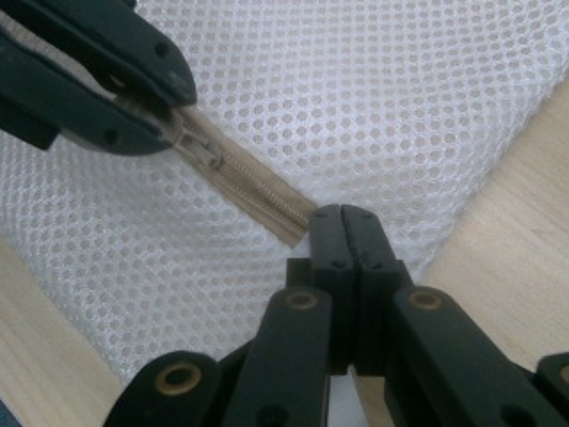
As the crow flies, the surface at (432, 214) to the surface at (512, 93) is 43 mm.
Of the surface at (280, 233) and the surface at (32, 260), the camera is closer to the surface at (280, 233).
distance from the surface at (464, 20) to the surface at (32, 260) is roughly 156 mm
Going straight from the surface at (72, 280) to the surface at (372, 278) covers 95 mm.
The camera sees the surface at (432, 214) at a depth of 108 mm.
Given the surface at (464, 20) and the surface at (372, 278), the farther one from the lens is the surface at (464, 20).
